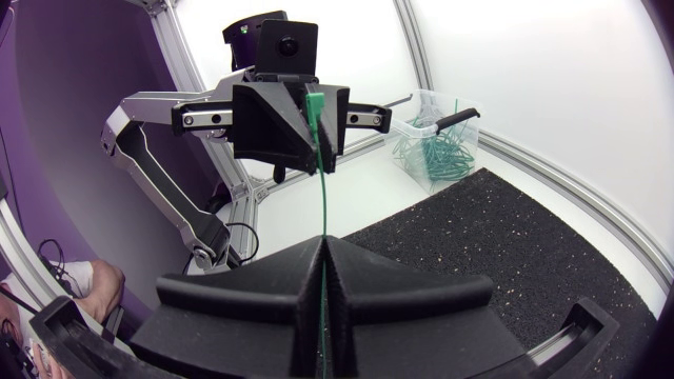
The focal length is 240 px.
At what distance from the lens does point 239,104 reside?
0.447 ft

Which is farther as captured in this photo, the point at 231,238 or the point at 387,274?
the point at 231,238

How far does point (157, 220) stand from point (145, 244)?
21.9 centimetres

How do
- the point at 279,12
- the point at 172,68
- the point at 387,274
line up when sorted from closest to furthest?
the point at 387,274
the point at 279,12
the point at 172,68

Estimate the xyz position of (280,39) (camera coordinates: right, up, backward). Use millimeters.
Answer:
(-34, 103, -154)

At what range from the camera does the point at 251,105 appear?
138 millimetres

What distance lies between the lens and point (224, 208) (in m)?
0.789

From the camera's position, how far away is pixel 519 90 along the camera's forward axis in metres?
0.397

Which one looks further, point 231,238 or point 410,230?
point 231,238

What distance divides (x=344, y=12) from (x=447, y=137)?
0.512 metres

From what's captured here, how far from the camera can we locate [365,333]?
0.035 m

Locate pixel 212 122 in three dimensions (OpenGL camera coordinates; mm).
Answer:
(-78, 37, -146)

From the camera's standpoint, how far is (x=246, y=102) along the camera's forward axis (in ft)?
0.447

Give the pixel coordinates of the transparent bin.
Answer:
(437, 137)

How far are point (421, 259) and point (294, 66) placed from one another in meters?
0.351

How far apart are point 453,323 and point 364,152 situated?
2.578 feet

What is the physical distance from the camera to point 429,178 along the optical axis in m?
0.487

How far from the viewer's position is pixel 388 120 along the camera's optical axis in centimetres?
18.6
